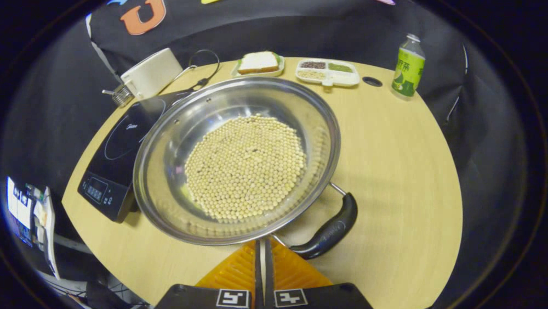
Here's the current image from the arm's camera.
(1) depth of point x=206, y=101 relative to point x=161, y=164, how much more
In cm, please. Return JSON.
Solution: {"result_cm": 4.2}
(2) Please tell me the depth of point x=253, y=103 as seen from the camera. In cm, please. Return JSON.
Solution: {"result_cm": 25.8}
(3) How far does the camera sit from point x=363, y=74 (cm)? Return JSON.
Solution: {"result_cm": 40.8}
